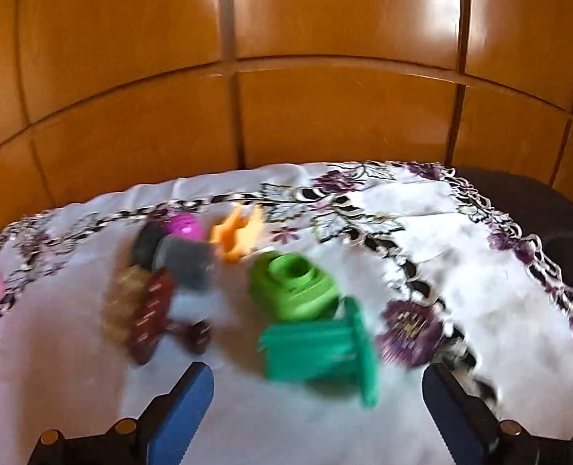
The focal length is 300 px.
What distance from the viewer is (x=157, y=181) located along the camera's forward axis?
0.476m

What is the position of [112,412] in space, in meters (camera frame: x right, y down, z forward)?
(-0.113, 0.105, 0.137)

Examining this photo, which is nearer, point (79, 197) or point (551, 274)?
point (551, 274)

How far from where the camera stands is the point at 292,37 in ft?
1.238

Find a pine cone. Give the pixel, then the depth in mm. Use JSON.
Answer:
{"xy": [123, 303], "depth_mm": 153}

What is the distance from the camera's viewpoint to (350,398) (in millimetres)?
148

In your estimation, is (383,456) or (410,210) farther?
(410,210)

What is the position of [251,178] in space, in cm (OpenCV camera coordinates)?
(-4.7, -7.4, 40.1)

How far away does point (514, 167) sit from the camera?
20.63 inches

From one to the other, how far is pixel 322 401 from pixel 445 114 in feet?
1.698

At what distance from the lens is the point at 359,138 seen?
1.571 feet

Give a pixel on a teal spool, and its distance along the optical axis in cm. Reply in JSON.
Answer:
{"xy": [324, 350], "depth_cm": 14.5}

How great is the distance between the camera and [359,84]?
0.426 m

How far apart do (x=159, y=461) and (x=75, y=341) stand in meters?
0.187

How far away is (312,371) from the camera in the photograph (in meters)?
0.147

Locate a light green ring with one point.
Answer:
(295,290)

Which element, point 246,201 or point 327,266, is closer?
point 327,266

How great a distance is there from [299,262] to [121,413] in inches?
6.07

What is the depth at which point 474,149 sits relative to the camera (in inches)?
19.64

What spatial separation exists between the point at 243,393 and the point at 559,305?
285 mm

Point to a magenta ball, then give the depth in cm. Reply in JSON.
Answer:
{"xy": [185, 226], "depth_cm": 24.3}
